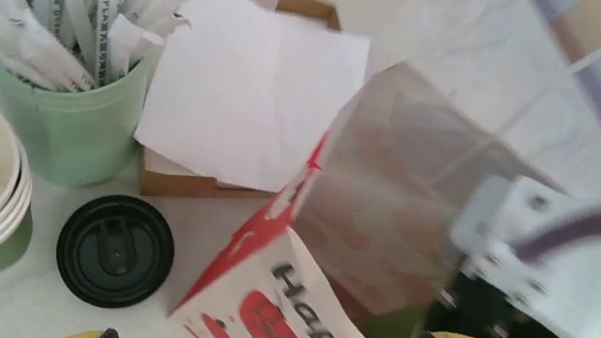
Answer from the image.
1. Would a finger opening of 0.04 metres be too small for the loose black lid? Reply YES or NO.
YES
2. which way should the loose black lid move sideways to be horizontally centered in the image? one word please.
right
